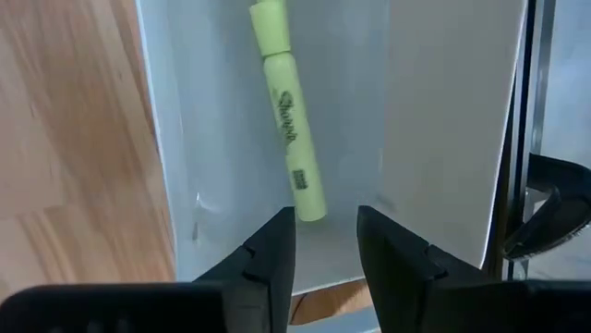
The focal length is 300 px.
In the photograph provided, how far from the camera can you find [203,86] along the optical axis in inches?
6.08

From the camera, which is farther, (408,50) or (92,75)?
(408,50)

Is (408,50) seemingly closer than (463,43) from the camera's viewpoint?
No

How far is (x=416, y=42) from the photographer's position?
0.528 feet

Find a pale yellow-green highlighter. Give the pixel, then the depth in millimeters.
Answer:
[289, 117], 156 millimeters

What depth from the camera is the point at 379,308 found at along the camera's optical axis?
0.276 ft

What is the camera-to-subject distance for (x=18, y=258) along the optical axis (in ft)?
0.49

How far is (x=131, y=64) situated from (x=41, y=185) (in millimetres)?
73

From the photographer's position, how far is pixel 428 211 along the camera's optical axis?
0.17 metres

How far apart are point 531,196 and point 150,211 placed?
287mm

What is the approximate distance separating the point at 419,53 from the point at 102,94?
16.2 cm

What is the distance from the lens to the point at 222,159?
166 millimetres

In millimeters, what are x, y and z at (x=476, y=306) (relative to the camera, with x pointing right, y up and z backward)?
(26, -21, -45)

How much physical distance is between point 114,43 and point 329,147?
124 mm

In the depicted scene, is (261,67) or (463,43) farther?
(261,67)

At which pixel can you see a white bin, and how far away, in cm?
(443,120), 15.2 cm

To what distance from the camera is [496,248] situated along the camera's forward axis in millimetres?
248

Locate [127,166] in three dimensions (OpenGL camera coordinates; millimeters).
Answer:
(-89, 1, -155)

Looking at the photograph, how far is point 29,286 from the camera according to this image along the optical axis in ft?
0.50
